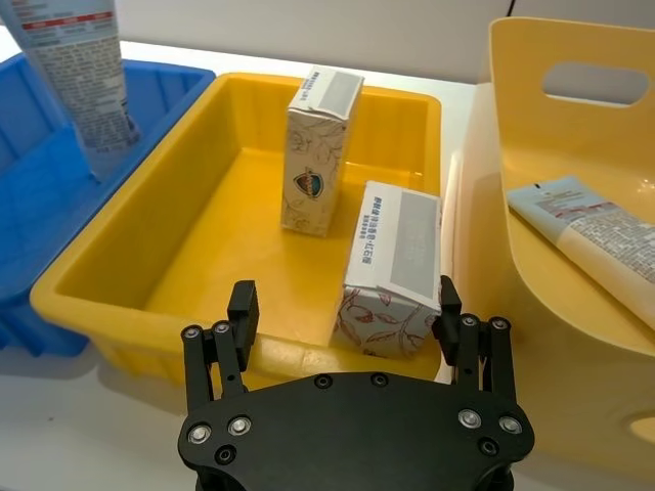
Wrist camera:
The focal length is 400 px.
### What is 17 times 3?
It's 51

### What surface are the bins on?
A plain white surface

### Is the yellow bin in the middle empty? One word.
No

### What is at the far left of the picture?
It is a blue plastic bin with a tube in it.

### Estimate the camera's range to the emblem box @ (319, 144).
9.0 inches

